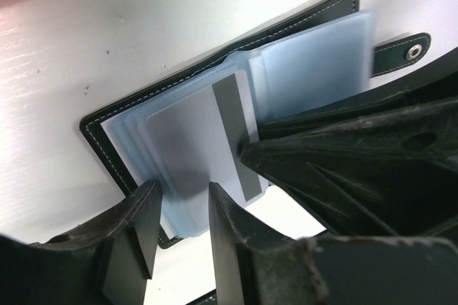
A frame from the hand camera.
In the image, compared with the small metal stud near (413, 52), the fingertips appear lower.
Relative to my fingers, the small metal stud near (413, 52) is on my right.
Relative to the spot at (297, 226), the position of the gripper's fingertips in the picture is higher.
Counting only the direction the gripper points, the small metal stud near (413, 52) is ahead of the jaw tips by 93 mm.
